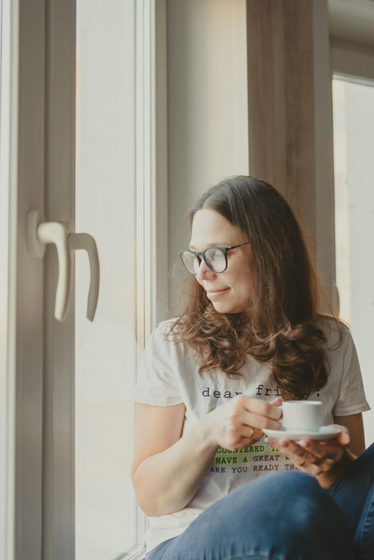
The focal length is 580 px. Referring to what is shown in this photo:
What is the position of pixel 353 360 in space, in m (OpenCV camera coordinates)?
(0.37, 0.18, 1.29)

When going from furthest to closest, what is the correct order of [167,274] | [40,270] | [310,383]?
1. [167,274]
2. [310,383]
3. [40,270]

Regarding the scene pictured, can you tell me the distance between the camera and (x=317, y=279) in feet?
4.53

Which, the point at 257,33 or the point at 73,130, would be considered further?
the point at 257,33

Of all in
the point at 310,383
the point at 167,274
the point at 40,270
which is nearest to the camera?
the point at 40,270

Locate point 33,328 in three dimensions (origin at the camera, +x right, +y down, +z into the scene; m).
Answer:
(-0.26, 0.08, 0.99)

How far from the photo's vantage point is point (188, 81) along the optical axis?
5.52 feet

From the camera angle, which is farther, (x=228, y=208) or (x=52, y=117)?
(x=228, y=208)

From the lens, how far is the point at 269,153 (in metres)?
1.70

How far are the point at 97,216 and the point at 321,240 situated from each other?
0.84 meters

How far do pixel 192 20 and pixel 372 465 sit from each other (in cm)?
130

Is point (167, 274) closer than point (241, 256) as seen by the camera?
No

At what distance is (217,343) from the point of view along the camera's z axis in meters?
1.20

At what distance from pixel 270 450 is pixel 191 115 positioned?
38.8 inches

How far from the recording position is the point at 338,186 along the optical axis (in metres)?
2.32

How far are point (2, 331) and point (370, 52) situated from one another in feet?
6.24

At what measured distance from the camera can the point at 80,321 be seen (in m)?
1.20

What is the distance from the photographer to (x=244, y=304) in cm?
125

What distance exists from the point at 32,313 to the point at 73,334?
118 millimetres

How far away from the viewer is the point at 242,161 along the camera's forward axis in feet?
5.43

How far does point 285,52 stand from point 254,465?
4.06ft

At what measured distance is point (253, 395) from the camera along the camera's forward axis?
3.83ft

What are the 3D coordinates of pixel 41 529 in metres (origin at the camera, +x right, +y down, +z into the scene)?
(-0.25, 0.43, 1.01)
